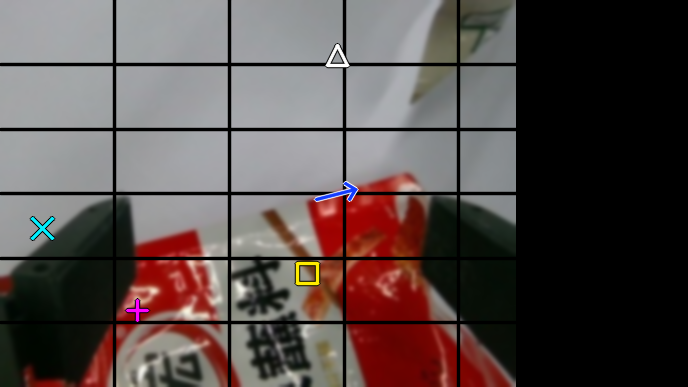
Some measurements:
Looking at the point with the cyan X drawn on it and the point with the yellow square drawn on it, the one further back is the point with the cyan X drawn on it.
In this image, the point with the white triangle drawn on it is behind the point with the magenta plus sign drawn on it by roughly five centimetres.
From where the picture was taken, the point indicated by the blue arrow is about eighteen centimetres away.
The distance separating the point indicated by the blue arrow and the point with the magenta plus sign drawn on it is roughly twelve centimetres.
